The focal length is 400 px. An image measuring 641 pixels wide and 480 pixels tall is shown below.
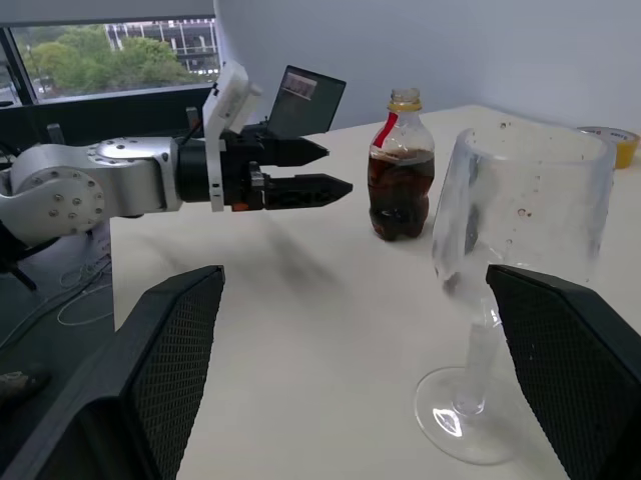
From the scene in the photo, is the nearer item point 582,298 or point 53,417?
point 53,417

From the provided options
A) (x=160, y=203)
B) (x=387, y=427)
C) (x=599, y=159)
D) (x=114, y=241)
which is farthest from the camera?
(x=114, y=241)

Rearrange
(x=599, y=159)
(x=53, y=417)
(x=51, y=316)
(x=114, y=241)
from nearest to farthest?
1. (x=53, y=417)
2. (x=599, y=159)
3. (x=114, y=241)
4. (x=51, y=316)

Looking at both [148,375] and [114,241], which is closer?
[148,375]

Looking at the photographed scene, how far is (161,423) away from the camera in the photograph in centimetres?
6.5

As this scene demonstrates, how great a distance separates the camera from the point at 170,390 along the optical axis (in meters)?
0.068

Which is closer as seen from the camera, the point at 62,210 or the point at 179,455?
the point at 179,455

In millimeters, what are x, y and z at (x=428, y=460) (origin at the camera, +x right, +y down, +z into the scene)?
(64, 125, 222)

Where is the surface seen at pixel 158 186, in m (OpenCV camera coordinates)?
(-0.125, -0.043, 0.315)

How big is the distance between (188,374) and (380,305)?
26.6 centimetres

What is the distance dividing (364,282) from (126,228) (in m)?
0.287

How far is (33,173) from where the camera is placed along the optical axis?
270mm

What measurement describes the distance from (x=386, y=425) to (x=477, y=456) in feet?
0.173

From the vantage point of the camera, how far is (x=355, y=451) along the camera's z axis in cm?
22.9

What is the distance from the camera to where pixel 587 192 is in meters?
0.143

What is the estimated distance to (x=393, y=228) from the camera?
0.399 meters

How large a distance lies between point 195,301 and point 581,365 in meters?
0.073

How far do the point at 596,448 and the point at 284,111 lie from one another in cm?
99.3

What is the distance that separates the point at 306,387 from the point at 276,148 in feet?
0.687

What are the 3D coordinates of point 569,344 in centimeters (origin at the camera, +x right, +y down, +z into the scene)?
(4.6, 1.9, 7.1)

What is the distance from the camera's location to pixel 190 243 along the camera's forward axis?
425 millimetres

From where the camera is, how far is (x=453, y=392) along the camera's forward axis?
0.256m

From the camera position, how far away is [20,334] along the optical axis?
1.266 m
